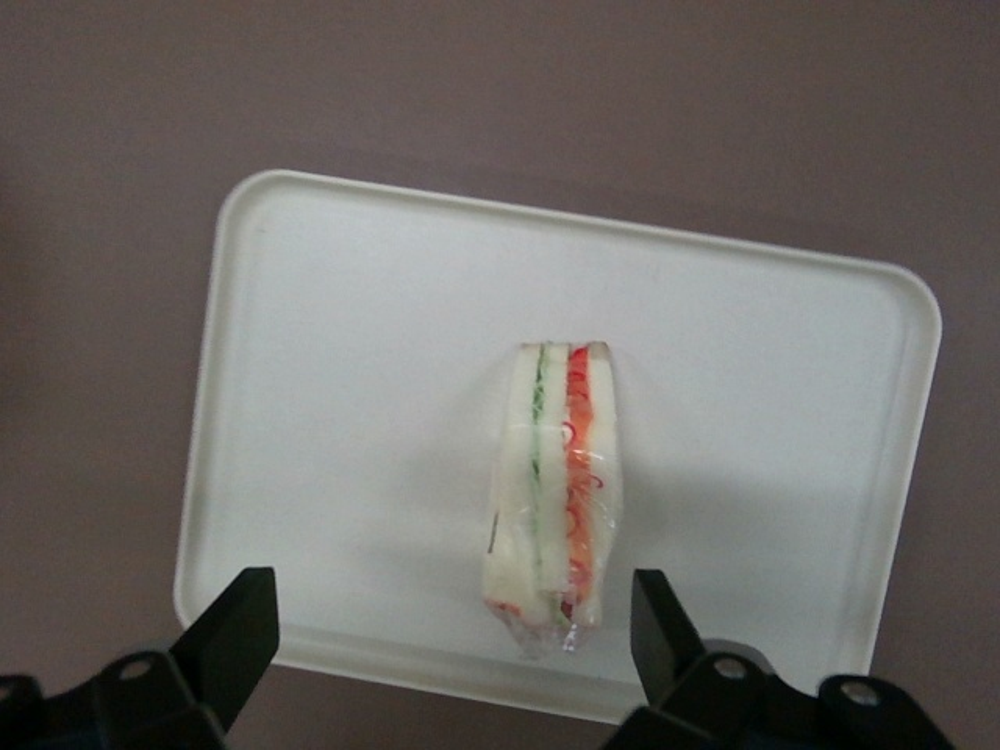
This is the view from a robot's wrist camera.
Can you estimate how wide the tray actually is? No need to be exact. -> 11 inches
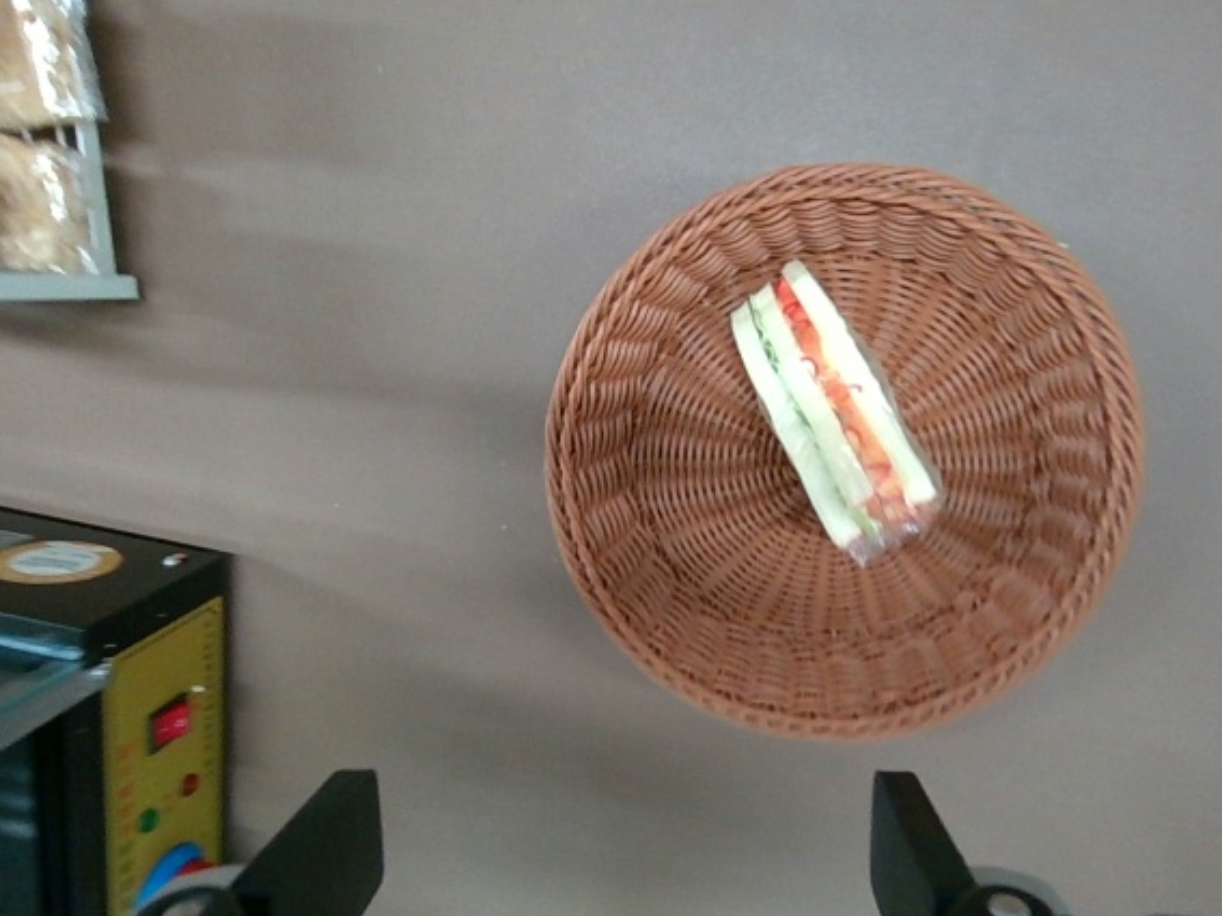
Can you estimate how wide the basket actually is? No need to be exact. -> 12 inches
